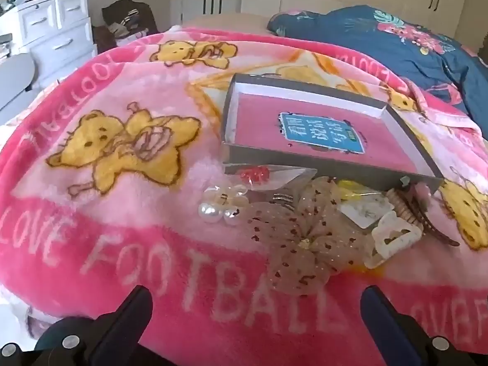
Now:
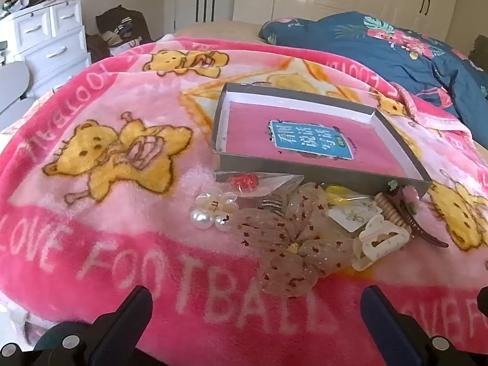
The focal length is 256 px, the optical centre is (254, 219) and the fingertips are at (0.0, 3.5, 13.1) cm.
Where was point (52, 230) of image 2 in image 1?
[55, 222]
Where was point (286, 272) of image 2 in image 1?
[297, 269]
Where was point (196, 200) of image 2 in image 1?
[204, 193]
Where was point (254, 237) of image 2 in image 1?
[264, 233]
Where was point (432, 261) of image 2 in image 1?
[442, 260]
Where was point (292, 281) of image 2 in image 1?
[303, 278]
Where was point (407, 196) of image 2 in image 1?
[419, 193]
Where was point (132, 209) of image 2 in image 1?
[138, 201]
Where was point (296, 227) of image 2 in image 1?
[307, 222]
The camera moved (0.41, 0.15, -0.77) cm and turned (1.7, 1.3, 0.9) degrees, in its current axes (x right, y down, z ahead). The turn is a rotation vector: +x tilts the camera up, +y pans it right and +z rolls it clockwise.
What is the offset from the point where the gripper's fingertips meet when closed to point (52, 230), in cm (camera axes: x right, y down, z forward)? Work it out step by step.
Match in image 1: (55, 222)
Lens distortion: too large to triangulate
Depth by eye ≈ 20.7 cm
Right of the camera ≈ -21.3 cm
Down from the camera ≈ 1.1 cm
From the fingertips = (right, down, depth) - fingertips = (-21.3, 1.1, 20.7) - (0.0, 3.5, 13.1) = (-21.3, -2.4, 7.6) cm
Would the fingertips close on that exact spot? no
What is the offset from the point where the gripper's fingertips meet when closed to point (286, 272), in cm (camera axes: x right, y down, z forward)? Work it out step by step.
Match in image 1: (297, 269)
Lens distortion: small
Without the rotation = (297, 269) rotated by (-1.7, -1.3, -0.9) degrees = (292, 276)
Disparity in x = 292 - 286 = 6 px, too small to triangulate
Depth by eye ≈ 19.6 cm
Right of the camera ≈ 2.4 cm
Down from the camera ≈ 4.2 cm
From the fingertips = (right, down, depth) - fingertips = (2.4, 4.2, 19.6) - (0.0, 3.5, 13.1) = (2.4, 0.7, 6.5) cm
Would the fingertips close on that exact spot? no
